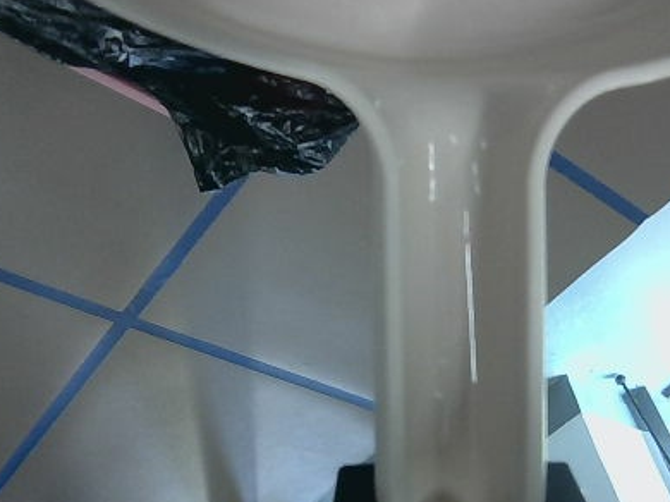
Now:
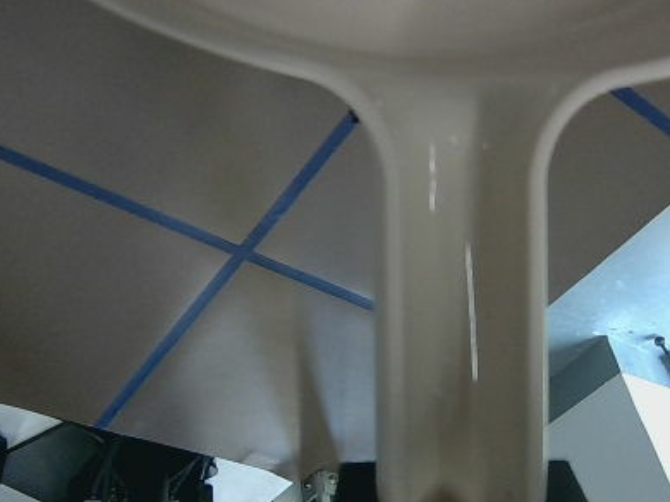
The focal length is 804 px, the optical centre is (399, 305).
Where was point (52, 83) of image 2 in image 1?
out of view
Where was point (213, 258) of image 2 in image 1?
[93, 326]
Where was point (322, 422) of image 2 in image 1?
[233, 493]
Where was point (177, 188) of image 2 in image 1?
[42, 252]
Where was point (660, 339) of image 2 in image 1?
[621, 378]
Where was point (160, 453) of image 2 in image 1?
out of view
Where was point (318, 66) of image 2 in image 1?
moved
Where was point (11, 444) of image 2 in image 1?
out of view
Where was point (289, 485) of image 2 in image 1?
out of view
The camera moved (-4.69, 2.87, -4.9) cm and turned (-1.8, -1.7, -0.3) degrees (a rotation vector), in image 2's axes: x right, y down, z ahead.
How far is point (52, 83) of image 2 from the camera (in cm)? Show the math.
Match in image 1: out of view, so can't triangulate
Depth ≈ 43.7 cm
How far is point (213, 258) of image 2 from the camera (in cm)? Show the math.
Match in image 1: (93, 326)
Lens distortion: small
Without the rotation = (93, 326) rotated by (1.8, 1.7, 0.3) degrees = (120, 299)
Parallax in x = 120 - 213 = -93 px
Pixels from centre = 120 - 399 = -279 px
Depth = (focal length × move right - pixels from centre × move ahead) / parallax = (804 × (-4.69) - (-279) × (-4.9)) / (-93) = (-3770.76 - 1367.1) / (-93) = -5137.86 / (-93) = 55.2 cm
